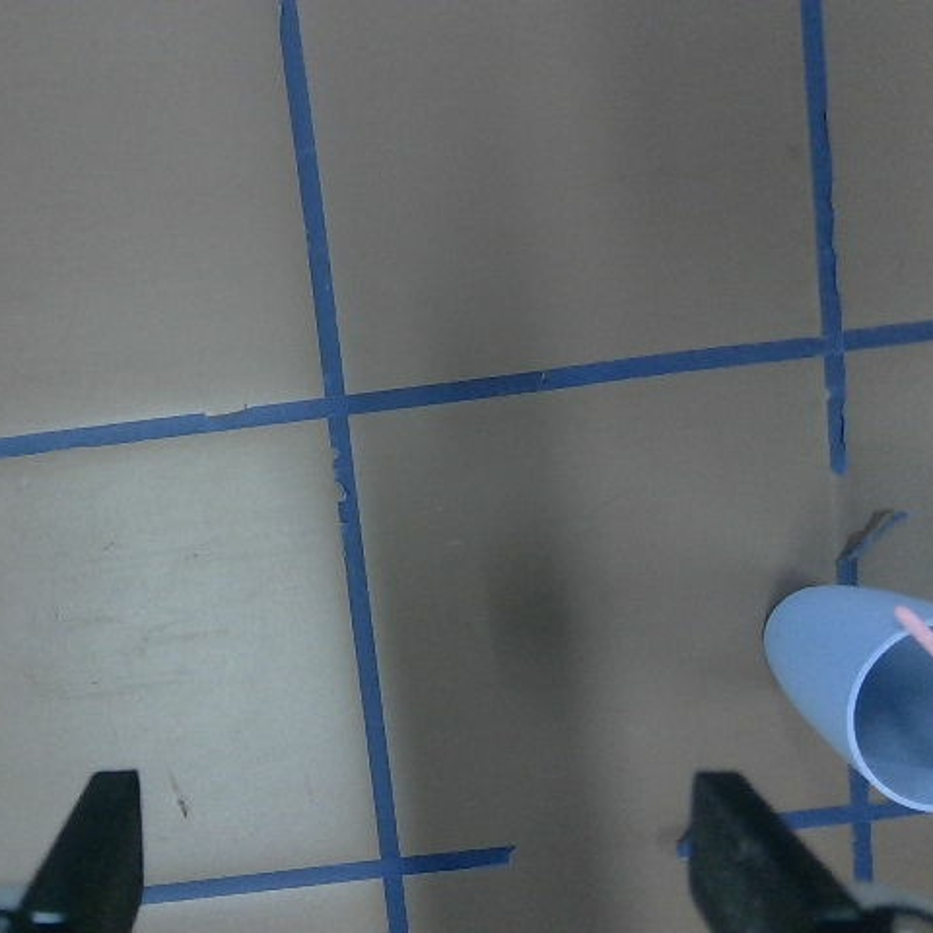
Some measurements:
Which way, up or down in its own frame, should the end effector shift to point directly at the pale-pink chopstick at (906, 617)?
Down.
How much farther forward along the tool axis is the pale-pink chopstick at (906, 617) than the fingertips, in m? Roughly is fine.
0.19 m.
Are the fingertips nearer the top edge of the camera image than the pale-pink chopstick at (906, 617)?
No.
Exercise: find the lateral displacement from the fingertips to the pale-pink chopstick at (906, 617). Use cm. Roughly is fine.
21 cm to the right.
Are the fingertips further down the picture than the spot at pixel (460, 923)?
No.
